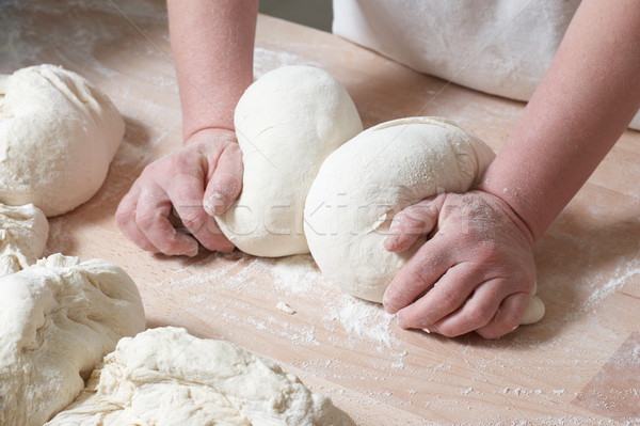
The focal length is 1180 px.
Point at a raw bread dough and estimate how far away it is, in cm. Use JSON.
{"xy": [383, 194], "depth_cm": 104.9}
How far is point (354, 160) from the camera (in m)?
1.06
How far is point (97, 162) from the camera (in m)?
1.21
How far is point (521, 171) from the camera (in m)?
1.07
